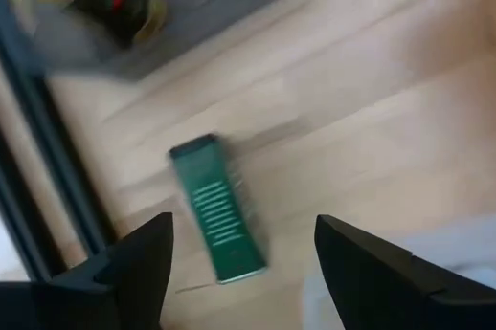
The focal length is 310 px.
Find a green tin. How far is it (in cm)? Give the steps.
Position in the image: (218, 222)
Endpoints: (191, 139), (242, 276)
Span in pixels = √((242 − 191)² + (276 − 139)²) = 146 px
Actual span ≈ 8.2 cm
Depth = focal length × actual span / span in pixels = 310 × 8.2 / 146 = 17.4 cm
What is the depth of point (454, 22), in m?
0.195
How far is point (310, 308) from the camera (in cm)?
22.7
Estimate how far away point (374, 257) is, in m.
0.072
